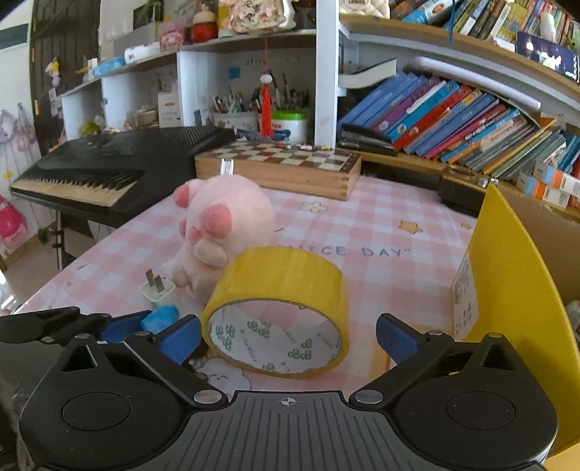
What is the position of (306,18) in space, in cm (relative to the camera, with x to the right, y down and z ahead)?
(3.4, -47.1, 45.6)

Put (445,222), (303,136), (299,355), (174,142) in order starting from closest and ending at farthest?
(299,355)
(445,222)
(174,142)
(303,136)

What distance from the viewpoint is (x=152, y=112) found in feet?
2.65

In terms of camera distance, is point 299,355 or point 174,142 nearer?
point 299,355

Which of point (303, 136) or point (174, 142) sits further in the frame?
point (303, 136)

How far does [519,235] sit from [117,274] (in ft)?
1.17

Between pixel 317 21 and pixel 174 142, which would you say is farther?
pixel 174 142

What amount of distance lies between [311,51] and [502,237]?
30.76 inches

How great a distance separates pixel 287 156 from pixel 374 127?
234mm

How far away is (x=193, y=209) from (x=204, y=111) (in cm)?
67.3

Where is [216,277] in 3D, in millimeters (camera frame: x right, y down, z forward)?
(-55, 31, 198)

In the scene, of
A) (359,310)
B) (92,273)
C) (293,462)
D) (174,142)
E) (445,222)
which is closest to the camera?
(293,462)

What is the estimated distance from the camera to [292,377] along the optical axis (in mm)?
169

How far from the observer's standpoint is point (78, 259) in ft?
0.92

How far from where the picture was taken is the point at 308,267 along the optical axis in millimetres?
150

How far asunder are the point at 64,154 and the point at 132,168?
0.56m

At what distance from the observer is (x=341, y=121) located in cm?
57.3

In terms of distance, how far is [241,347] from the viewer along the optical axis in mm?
177

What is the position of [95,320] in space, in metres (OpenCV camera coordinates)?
(-0.127, 0.054, 0.141)

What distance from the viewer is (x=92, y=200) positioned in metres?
0.41

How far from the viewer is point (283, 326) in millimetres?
205

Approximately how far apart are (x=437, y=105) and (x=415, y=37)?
15.7 cm

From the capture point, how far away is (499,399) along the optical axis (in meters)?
0.04
